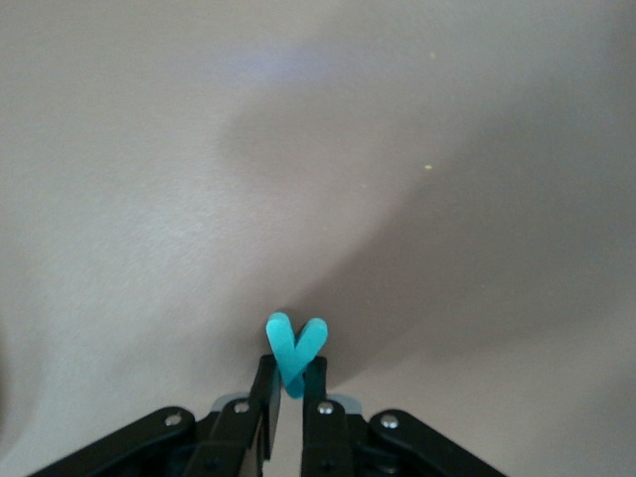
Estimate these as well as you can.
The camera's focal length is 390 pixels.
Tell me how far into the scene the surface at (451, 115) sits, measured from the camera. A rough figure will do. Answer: 14 cm.
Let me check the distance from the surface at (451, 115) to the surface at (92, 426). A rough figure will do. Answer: 20 cm.
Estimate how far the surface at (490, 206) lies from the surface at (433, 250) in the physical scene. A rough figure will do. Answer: 3 cm.
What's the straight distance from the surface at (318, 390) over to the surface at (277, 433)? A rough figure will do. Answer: 6 cm.
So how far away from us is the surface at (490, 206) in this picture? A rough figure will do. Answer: 15 cm.
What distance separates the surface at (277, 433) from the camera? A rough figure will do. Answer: 17 cm.
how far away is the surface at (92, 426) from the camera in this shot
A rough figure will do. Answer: 17 cm.
